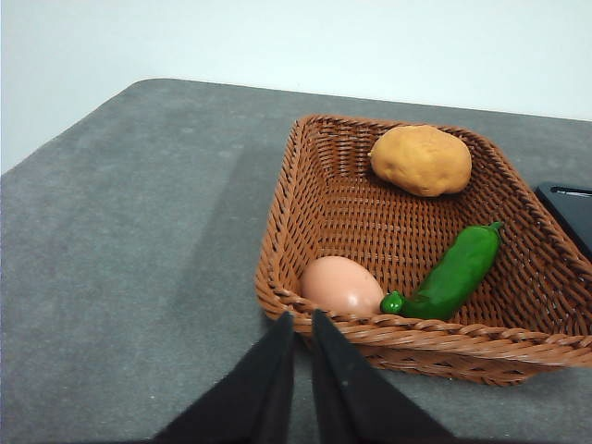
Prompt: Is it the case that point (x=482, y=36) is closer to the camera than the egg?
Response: no

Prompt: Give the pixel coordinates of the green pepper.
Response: (x=454, y=272)

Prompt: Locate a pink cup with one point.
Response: pink cup not found

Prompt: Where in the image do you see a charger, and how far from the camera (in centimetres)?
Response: no charger in view

